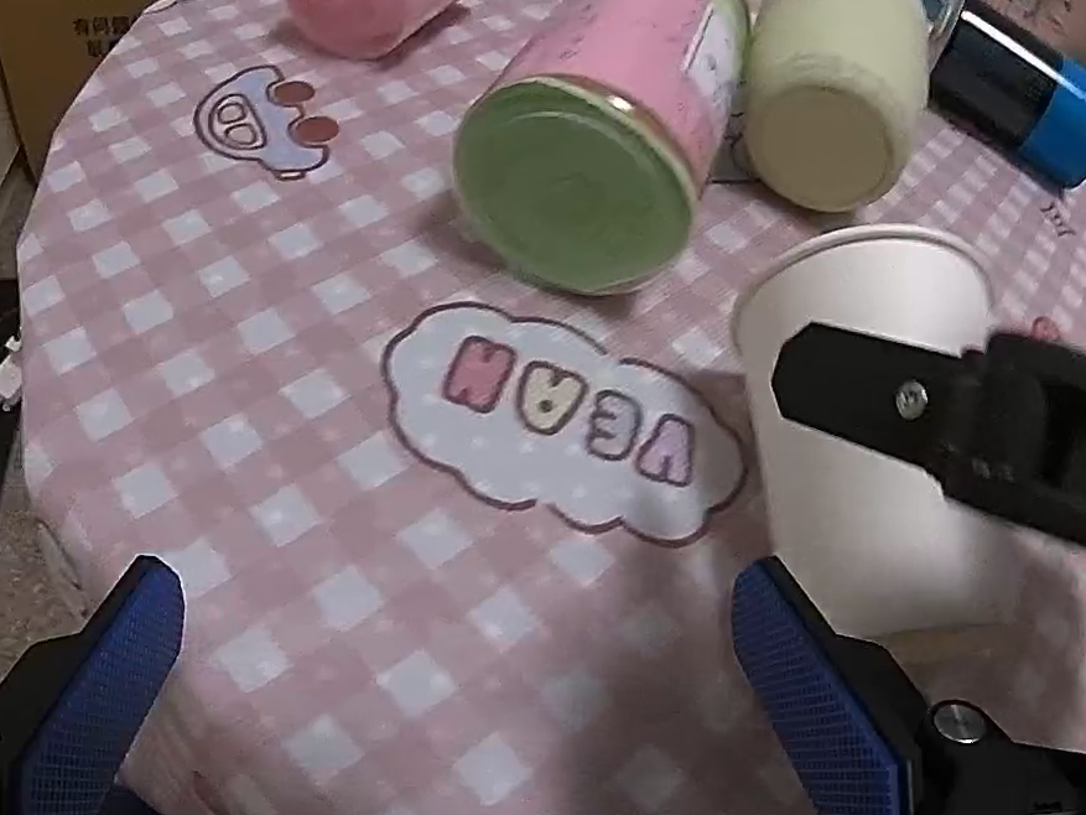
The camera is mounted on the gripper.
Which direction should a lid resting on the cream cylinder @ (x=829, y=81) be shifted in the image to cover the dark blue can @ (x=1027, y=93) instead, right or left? Right.
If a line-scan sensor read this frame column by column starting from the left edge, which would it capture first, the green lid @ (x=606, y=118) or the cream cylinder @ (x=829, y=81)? The green lid.
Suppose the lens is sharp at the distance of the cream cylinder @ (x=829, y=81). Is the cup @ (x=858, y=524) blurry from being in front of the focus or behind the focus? In front of the focus.
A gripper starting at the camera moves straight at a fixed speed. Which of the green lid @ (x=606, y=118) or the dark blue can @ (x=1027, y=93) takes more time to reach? The dark blue can.
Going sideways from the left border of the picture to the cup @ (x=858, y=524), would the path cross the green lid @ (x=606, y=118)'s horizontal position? Yes.
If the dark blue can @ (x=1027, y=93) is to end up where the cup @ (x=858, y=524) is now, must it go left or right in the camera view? Left.
